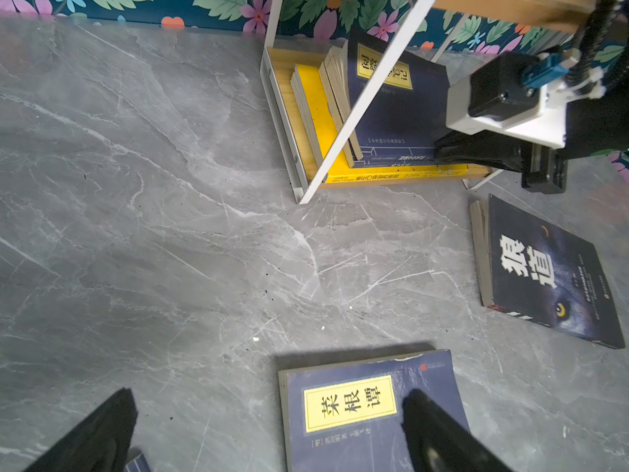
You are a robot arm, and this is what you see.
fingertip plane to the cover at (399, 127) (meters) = 0.252
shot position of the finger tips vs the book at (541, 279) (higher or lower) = lower
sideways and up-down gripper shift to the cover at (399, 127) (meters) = 0.134 right / 0.063 up
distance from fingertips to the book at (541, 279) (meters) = 0.448
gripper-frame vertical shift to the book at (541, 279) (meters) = 0.112 down
